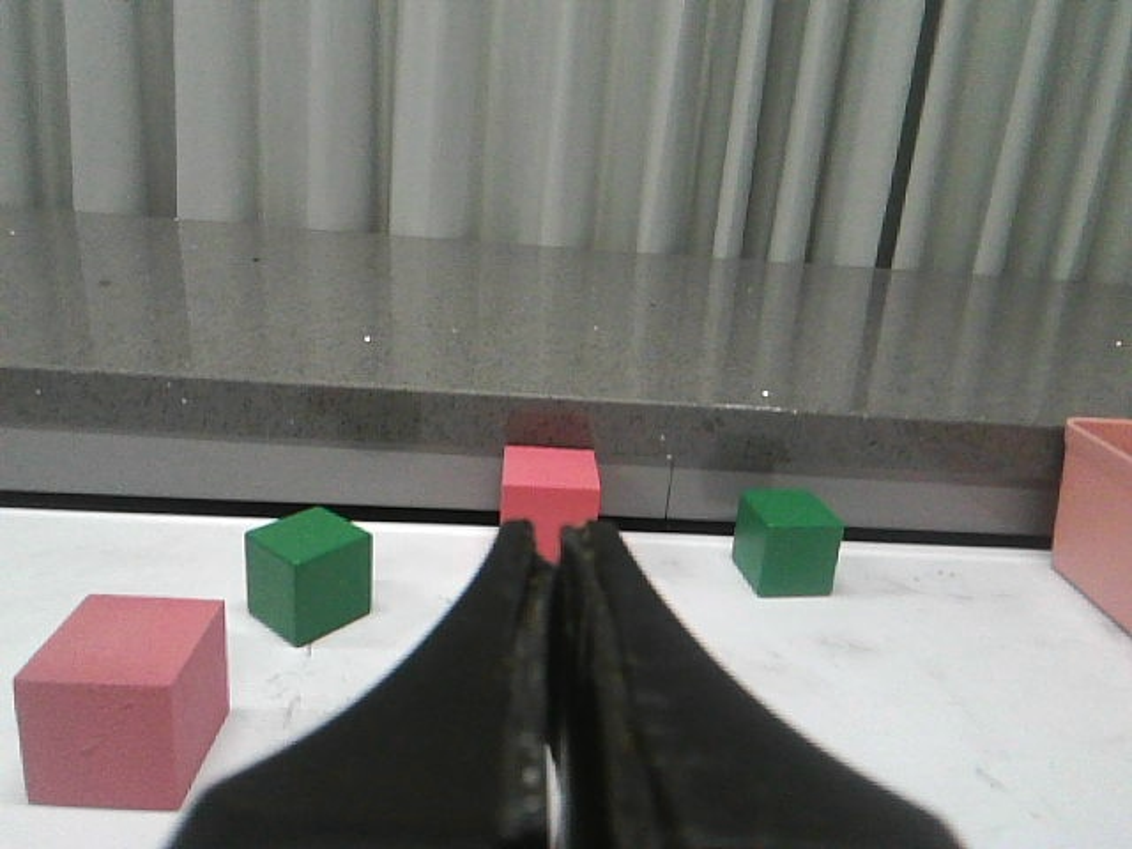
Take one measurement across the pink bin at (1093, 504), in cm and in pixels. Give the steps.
Physical size: about 11.8 cm
Edge pixels: (1092, 418), (1092, 600)
Size in pixels = 600 - 418 = 182 px
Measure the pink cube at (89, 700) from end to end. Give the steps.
Physical size: about 8.6 cm
Edge pixels: (14, 697), (226, 706)
Size in pixels = sqrt((226 - 14)^2 + (706 - 697)^2) = 212 px
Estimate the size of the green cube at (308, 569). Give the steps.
Physical size: about 7.1 cm
Edge pixels: (306, 510), (311, 641)
Size in pixels = sqrt((311 - 306)^2 + (641 - 510)^2) = 131 px
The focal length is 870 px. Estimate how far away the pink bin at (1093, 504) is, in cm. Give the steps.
Distance = focal length * physical size / size in pixels = 870 * 11.8 / 182 = 56.4 cm
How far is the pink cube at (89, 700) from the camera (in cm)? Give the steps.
Distance = focal length * physical size / size in pixels = 870 * 8.6 / 212 = 35.3 cm
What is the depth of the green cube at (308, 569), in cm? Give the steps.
Distance = focal length * physical size / size in pixels = 870 * 7.1 / 131 = 47.2 cm
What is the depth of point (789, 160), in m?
1.174
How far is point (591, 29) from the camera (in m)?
1.109
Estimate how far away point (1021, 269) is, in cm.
123.8
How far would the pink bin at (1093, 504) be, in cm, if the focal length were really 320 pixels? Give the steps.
Distance = focal length * physical size / size in pixels = 320 * 11.8 / 182 = 20.7 cm
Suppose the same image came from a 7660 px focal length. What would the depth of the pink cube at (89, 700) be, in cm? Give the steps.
Distance = focal length * physical size / size in pixels = 7660 * 8.6 / 212 = 310.7 cm
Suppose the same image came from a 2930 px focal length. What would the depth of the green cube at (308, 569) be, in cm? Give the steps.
Distance = focal length * physical size / size in pixels = 2930 * 7.1 / 131 = 158.8 cm
